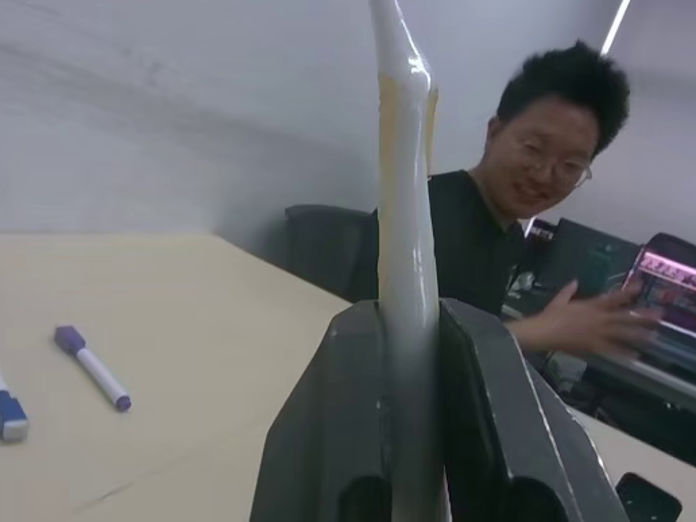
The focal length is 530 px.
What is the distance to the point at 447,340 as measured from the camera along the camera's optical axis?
82 millimetres

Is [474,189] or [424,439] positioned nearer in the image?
[424,439]

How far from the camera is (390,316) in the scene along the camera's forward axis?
0.289 ft

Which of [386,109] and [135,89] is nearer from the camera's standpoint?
[386,109]

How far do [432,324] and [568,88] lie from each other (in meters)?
0.845

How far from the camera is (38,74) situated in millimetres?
606

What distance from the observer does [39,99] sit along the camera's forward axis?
2.017 ft

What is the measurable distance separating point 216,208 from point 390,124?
81.5 centimetres

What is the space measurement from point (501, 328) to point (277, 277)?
743mm

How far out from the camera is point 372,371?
67mm

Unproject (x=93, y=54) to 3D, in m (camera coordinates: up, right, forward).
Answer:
(0.245, -0.301, 0.652)

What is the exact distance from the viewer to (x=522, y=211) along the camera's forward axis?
2.886 ft

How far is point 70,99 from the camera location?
0.644 m

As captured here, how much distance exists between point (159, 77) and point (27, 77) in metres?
0.171

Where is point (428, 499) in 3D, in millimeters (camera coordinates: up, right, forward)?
(-37, 12, 80)

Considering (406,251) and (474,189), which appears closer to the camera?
(406,251)

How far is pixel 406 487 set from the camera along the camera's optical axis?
3.15 inches

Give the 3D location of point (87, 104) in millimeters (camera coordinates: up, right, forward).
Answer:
(189, -314, 660)

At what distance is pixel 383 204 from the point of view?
0.101 meters

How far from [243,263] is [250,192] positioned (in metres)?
0.168

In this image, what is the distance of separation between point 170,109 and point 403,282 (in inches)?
29.36
